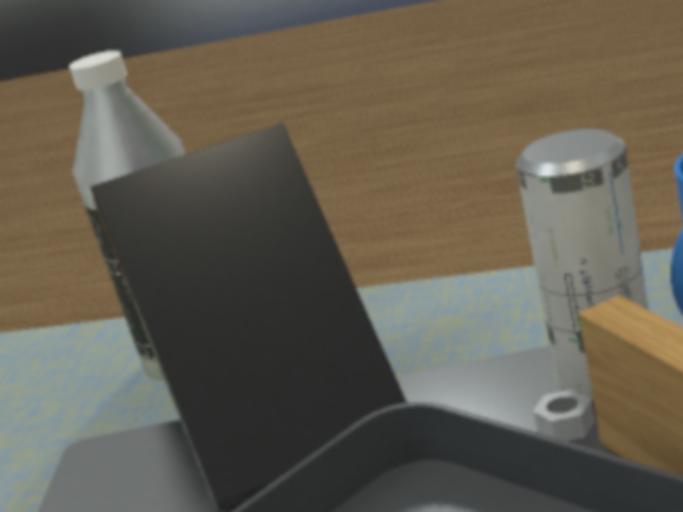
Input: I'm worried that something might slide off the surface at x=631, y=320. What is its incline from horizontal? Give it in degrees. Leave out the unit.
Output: 0
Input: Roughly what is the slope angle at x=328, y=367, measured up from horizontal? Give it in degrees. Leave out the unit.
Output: 50
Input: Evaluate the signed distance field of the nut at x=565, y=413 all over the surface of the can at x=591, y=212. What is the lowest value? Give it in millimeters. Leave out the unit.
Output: 5
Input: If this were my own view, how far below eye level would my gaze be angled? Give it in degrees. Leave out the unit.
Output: 22
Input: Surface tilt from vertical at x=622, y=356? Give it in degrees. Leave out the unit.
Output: 0
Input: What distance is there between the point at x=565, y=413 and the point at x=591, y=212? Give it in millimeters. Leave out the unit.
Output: 101
